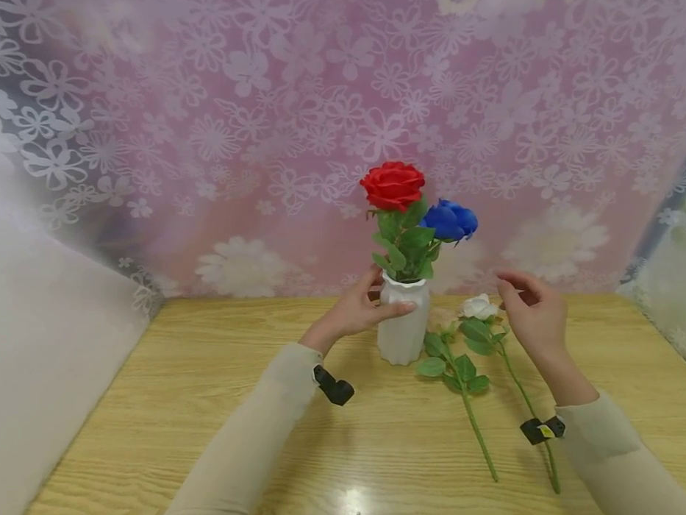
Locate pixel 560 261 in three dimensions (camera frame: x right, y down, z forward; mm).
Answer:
(437, 8, 687)

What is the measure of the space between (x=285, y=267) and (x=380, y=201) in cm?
35.8

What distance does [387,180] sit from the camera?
0.431m

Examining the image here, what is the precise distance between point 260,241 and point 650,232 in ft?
2.422

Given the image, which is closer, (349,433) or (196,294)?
(349,433)

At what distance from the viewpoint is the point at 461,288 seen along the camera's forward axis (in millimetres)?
734

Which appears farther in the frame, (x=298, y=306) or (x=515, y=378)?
(x=298, y=306)

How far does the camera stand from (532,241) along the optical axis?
657mm

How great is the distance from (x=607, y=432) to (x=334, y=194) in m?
0.484

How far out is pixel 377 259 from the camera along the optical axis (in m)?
0.509

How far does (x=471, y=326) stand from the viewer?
25.86 inches

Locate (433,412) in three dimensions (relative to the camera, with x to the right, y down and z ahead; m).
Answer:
(0.141, 0.267, 0.543)

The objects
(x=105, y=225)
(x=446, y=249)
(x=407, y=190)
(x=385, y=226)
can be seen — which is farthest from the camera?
(x=446, y=249)

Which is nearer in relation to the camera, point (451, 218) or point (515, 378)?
point (451, 218)

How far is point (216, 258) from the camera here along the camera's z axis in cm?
72.3

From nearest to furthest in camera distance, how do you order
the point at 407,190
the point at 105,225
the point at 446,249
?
the point at 407,190 → the point at 105,225 → the point at 446,249

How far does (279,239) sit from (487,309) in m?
0.421

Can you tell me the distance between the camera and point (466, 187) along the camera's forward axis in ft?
1.895

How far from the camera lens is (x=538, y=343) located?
1.349ft

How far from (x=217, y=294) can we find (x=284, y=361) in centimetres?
42.7

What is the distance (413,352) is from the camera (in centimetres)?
59.2

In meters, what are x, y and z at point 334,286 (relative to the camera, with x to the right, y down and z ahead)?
(-0.018, 0.069, 0.762)

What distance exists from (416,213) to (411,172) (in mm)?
63
